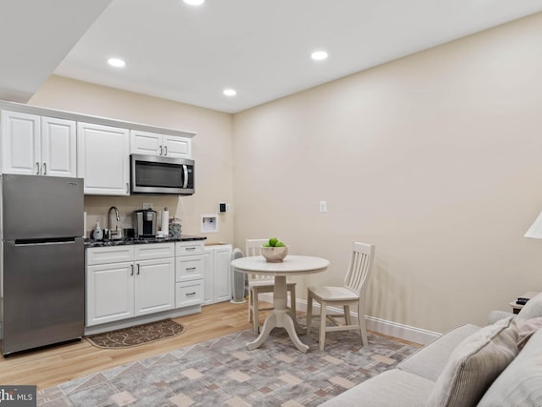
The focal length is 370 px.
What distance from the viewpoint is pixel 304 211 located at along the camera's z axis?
14.5 ft

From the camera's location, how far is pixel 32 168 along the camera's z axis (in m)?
3.44

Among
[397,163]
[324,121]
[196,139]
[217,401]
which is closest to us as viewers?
[217,401]

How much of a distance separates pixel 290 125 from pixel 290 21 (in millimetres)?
1838

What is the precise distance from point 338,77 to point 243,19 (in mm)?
1529

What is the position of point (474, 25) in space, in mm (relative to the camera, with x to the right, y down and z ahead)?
(1581, -1381, 2852)

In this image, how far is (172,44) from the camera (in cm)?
320

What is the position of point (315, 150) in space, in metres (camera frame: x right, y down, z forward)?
(0.52, -0.62, 4.28)

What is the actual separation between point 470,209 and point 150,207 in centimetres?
349

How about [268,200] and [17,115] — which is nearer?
[17,115]

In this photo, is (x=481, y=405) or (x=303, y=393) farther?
(x=303, y=393)

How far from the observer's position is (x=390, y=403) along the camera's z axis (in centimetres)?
141

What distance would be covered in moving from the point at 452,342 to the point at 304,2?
2.35m

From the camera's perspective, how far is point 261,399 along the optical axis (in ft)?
7.76

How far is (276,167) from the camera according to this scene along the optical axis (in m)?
4.78

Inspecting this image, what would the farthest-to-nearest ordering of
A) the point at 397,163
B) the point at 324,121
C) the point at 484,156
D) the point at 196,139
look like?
the point at 196,139 → the point at 324,121 → the point at 397,163 → the point at 484,156

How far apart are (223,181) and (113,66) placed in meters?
2.16

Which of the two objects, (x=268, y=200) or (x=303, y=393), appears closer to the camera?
(x=303, y=393)

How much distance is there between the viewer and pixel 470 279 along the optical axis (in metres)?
3.01

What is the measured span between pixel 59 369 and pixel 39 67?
91.5 inches

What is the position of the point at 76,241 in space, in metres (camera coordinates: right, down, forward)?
(-1.79, 0.35, 3.43)

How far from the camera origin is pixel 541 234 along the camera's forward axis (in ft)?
7.19

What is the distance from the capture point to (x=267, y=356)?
10.0ft
